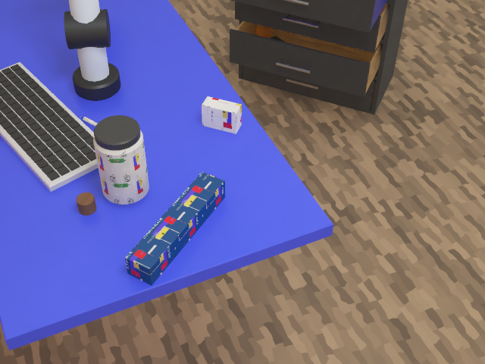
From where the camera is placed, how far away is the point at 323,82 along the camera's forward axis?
2520 mm

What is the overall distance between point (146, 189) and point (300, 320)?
3.347 feet

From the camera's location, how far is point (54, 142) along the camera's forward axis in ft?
3.986

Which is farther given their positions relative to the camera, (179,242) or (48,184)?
(48,184)

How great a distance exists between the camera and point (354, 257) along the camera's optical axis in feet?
7.184

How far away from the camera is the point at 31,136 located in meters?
1.226

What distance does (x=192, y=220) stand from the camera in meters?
1.058

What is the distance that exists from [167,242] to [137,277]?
0.069 metres

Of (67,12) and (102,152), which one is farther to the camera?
(67,12)

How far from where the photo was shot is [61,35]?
4.882ft

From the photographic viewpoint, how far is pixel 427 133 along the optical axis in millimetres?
2622

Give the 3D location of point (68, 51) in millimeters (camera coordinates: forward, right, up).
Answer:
(1443, -365, 273)

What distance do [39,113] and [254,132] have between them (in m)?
0.399

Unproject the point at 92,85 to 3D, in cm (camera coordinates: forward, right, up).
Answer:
(130.4, -28.5, 18.3)

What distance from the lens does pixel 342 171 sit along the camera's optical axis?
247.0cm

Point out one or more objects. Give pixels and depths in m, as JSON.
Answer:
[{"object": "box", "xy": [175, 228], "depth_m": 1.043}]

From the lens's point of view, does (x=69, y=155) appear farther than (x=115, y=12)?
No

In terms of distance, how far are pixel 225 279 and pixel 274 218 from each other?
3.425 feet
